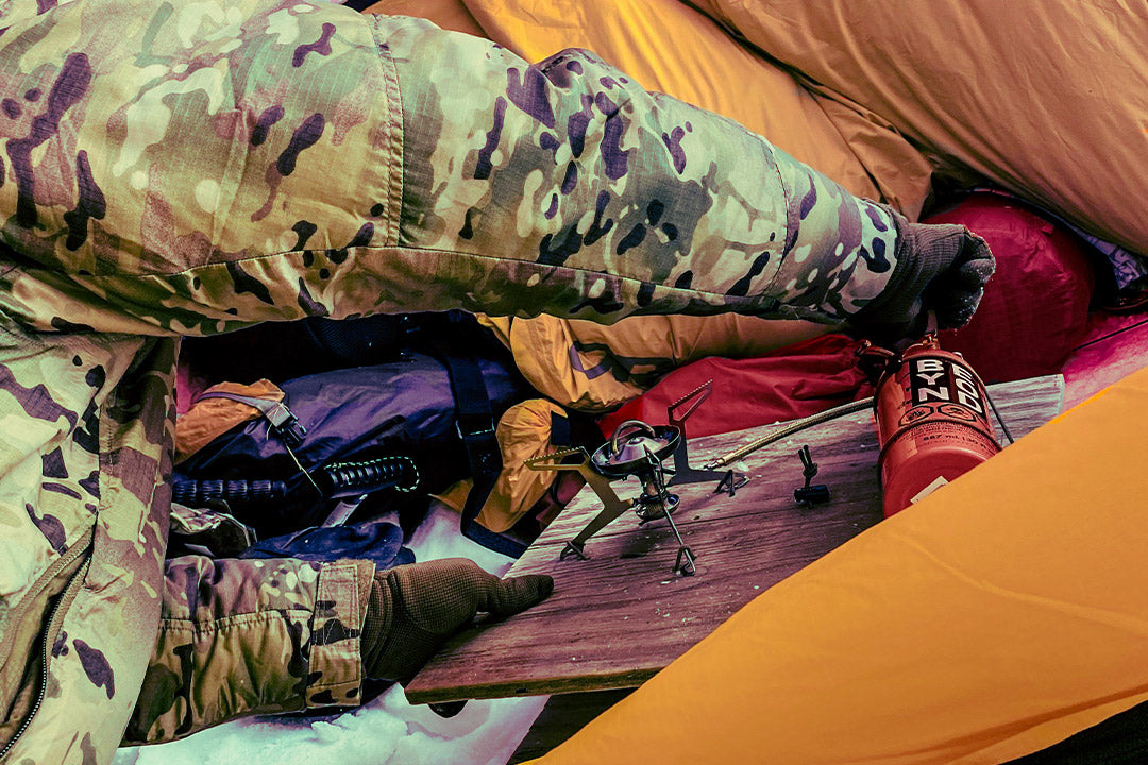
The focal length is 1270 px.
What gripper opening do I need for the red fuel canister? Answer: Looks like 9.5 centimeters.
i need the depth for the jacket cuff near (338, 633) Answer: 112.1 centimeters from the camera.
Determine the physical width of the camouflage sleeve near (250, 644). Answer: Around 14.2 centimeters across.
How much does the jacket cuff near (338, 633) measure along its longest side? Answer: I'd say 12.9 centimeters.
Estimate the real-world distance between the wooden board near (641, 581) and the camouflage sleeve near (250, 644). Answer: About 34.4 centimeters apart.
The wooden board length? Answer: 61.5 centimeters end to end.
